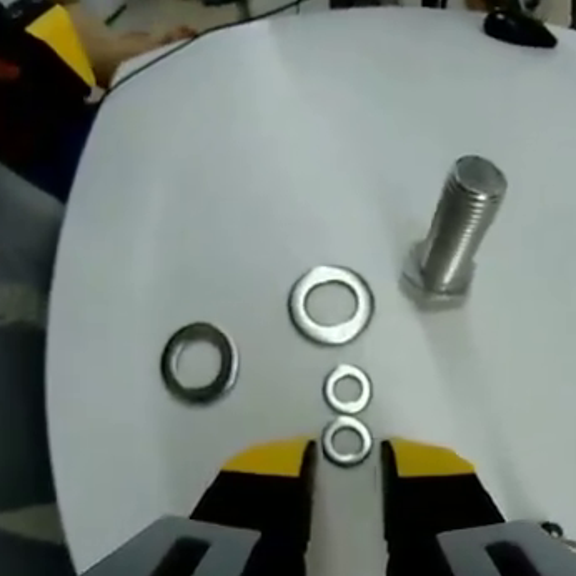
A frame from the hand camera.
### If you slide a card upward over the picture from the bottom, which of the small washer at (350, 408) or the large bolt at (440, 267) disappears later?
the large bolt

### Suppose the picture is rotated 270 degrees clockwise. Is the large bolt at (440, 267) then in the top or bottom half?
top

### To decrease the gap between the large bolt at (440, 267) and the small washer at (350, 408) by moving only the large bolt at (440, 267), do I sweep it right or left in the image?
left

